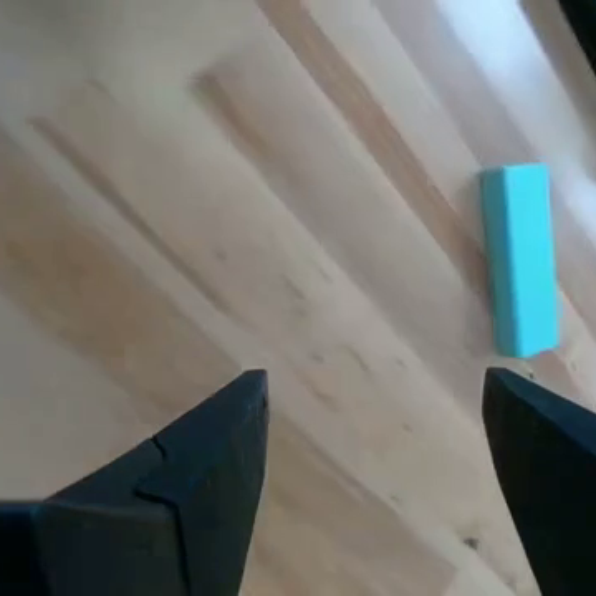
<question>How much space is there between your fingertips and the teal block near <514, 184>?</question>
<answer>approx 17.3 cm</answer>
